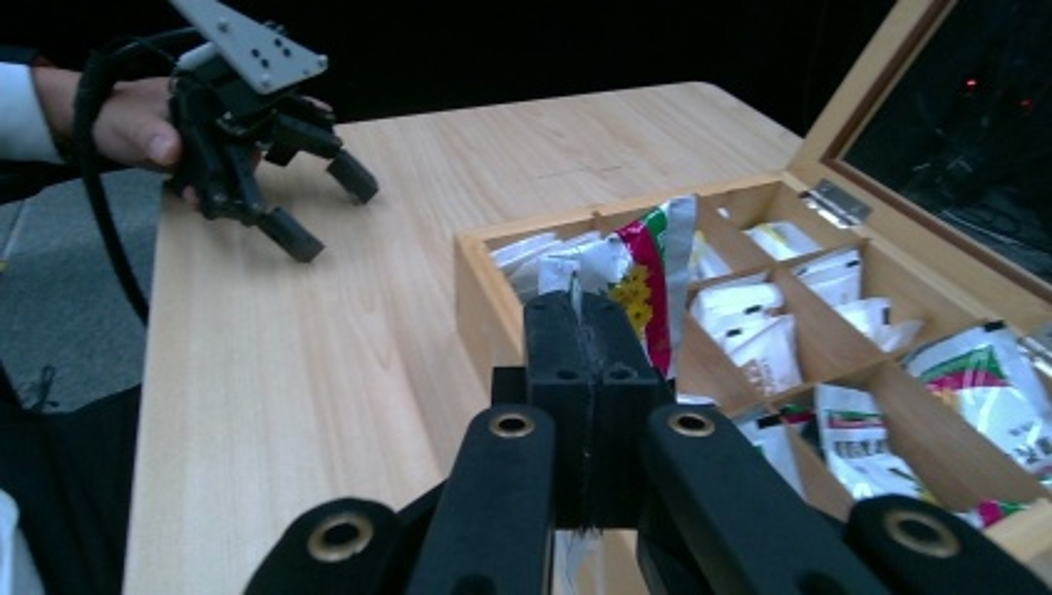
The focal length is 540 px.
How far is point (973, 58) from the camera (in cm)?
27.9
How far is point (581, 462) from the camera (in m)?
0.078
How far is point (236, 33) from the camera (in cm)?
32.3
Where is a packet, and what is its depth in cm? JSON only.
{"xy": [973, 368], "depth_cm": 24.8}
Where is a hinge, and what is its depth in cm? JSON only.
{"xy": [827, 197], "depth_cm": 33.3}
